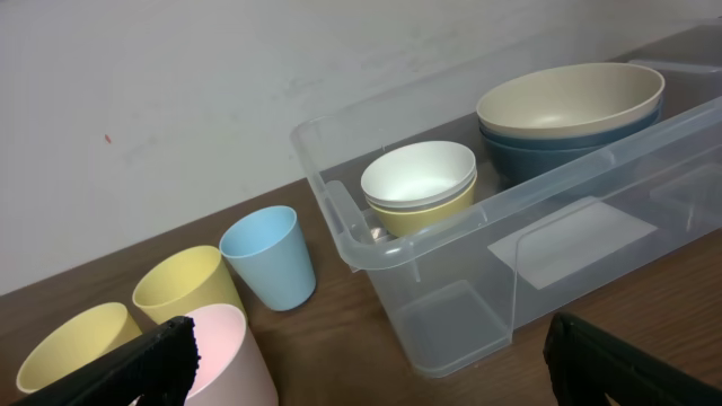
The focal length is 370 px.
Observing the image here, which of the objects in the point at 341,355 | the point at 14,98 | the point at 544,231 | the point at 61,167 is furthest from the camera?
the point at 61,167

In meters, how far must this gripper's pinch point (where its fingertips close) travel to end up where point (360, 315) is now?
0.247

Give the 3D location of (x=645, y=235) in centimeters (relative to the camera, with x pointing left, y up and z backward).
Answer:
(-20.5, -2.3, -26.4)

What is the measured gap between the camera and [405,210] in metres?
0.349

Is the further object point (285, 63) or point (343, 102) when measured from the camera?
point (343, 102)

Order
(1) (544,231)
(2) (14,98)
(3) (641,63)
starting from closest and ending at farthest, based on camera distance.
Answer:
(1) (544,231) < (3) (641,63) < (2) (14,98)

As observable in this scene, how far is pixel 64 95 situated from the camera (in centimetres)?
48.8

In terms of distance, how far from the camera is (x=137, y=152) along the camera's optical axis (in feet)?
1.769

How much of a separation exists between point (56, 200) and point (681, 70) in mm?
793

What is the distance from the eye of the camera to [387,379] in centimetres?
27.3

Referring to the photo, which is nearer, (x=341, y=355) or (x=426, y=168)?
(x=341, y=355)

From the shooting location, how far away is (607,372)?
6.6cm

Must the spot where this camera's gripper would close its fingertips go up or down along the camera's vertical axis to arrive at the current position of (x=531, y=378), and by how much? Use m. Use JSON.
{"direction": "down", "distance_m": 0.083}

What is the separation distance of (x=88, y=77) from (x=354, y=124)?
373mm

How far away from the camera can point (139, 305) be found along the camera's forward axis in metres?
0.292

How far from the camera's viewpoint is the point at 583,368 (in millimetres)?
72

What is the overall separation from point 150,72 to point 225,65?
9.9 centimetres

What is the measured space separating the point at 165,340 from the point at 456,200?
0.297 m

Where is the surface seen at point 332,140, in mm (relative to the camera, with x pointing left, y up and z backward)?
(36, 73, -421)

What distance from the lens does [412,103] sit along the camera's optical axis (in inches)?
16.99

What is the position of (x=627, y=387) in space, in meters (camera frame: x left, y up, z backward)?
(-0.044, -0.031, -0.061)

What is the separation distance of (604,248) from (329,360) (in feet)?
0.734

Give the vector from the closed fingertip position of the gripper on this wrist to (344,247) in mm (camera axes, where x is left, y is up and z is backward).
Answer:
(9, 11, -96)

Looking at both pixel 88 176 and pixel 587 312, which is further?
pixel 88 176

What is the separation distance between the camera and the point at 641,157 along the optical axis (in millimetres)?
195

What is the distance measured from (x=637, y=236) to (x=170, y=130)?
57.2 cm

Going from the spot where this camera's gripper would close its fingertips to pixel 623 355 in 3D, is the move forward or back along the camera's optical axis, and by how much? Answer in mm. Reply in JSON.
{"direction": "back", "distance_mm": 30}
